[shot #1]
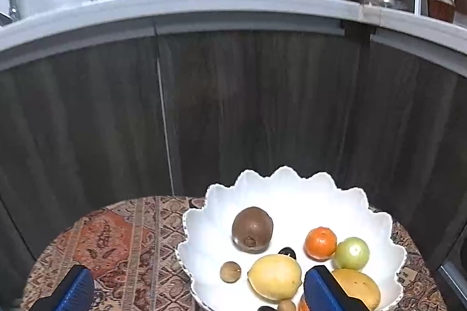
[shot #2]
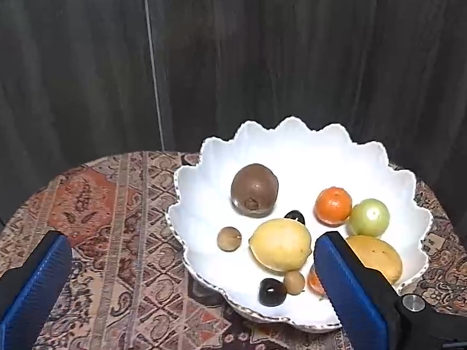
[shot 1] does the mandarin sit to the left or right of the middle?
right

